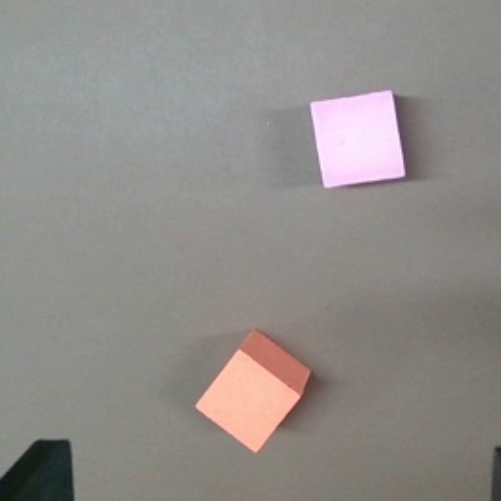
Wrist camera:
1. Width across the cube seen at 356,133, please. (in centimetres)
5.8
2. Estimate depth: the orange block seen at 255,391. (in centimetres)
54.2
3. Quick check: width of the orange block seen at 255,391 in centimetres?
5.7
